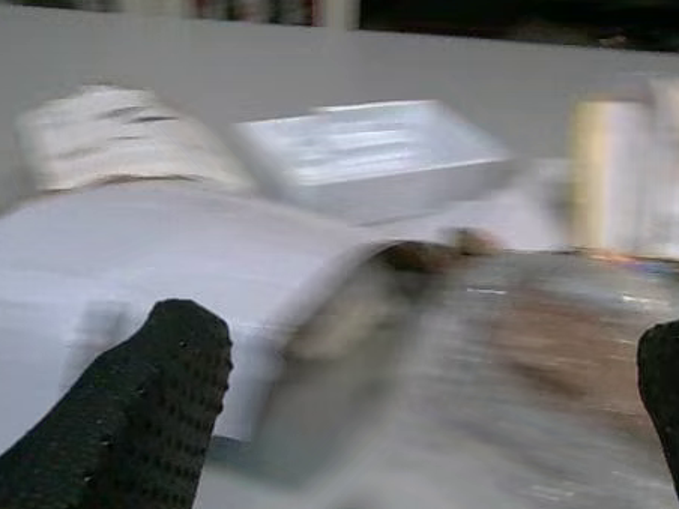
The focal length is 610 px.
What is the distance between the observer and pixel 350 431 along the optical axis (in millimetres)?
219

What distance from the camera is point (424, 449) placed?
0.695ft

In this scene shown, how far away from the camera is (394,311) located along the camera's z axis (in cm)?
27.0

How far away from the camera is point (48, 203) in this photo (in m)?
0.242

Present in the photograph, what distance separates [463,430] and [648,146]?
19.4 cm

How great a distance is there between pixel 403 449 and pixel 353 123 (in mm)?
258

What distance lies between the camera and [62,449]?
0.064 meters

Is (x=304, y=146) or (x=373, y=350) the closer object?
(x=373, y=350)

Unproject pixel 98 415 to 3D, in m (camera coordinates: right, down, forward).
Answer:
(-0.026, 0.018, 0.068)

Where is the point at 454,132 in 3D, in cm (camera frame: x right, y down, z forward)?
(7.8, -8.2, 41.2)

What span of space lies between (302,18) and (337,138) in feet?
2.574

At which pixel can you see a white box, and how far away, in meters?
(110, 278), 0.182 meters

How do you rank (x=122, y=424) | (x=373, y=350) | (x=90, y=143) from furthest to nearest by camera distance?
(x=90, y=143), (x=373, y=350), (x=122, y=424)

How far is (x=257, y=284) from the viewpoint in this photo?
0.177 m

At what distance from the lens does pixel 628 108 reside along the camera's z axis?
32.4 cm

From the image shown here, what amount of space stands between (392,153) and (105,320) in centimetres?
27.5

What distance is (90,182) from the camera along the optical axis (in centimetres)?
30.1

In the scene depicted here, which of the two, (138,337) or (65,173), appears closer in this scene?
(138,337)
